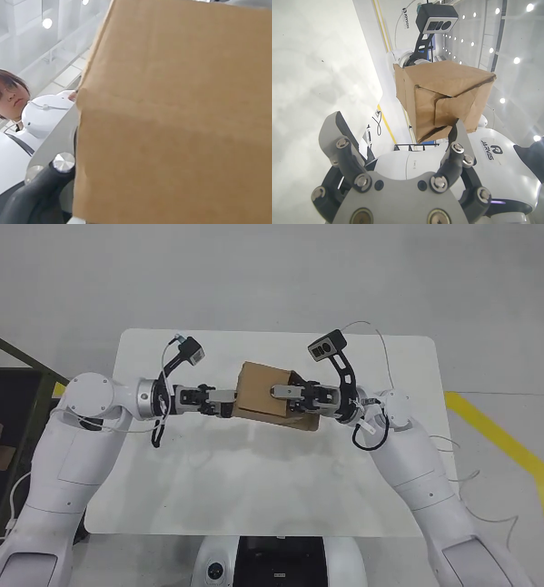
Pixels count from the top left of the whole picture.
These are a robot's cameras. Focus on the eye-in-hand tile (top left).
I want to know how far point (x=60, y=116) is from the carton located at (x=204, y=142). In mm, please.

452

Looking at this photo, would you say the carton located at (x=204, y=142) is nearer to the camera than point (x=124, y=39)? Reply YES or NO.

YES

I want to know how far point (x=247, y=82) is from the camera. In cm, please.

8.2

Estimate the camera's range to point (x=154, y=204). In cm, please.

6.8

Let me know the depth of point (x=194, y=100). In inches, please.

2.9

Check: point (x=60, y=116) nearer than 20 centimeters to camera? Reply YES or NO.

NO

